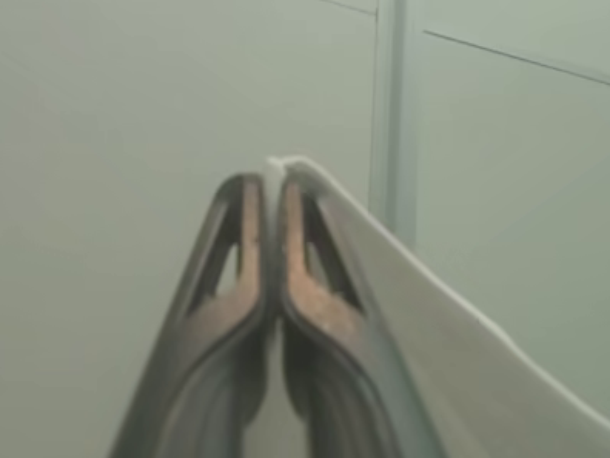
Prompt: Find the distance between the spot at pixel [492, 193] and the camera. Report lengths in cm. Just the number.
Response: 101.2

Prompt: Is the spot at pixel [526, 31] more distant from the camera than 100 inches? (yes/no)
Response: no

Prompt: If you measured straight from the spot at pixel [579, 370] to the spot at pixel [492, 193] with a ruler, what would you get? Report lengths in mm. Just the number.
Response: 269

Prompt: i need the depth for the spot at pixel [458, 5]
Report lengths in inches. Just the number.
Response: 39.6

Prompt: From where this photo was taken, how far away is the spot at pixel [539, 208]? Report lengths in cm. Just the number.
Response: 104.7

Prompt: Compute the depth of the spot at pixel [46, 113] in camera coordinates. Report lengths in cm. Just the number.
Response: 74.7

